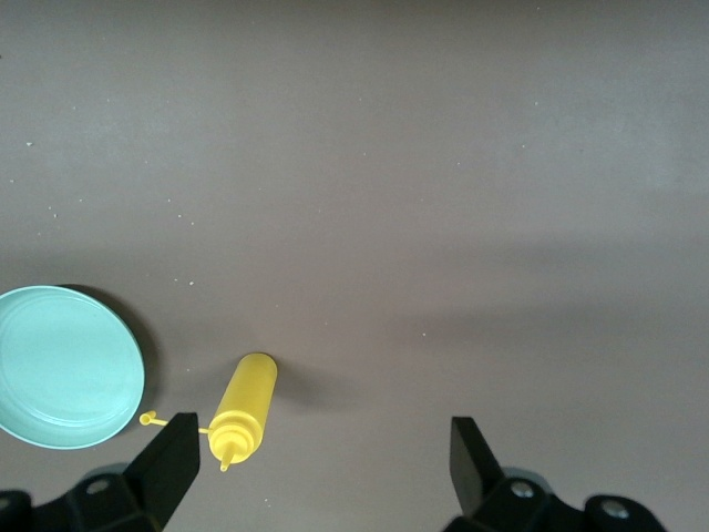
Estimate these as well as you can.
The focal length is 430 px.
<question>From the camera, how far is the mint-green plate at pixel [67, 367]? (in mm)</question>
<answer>501 mm</answer>
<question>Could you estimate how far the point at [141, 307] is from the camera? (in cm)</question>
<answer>49.5 cm</answer>
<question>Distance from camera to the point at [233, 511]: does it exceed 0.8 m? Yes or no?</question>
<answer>no</answer>
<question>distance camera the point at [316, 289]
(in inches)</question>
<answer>19.4 in</answer>
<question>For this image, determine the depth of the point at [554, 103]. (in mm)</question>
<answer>456 mm</answer>
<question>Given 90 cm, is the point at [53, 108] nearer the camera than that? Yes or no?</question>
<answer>yes</answer>
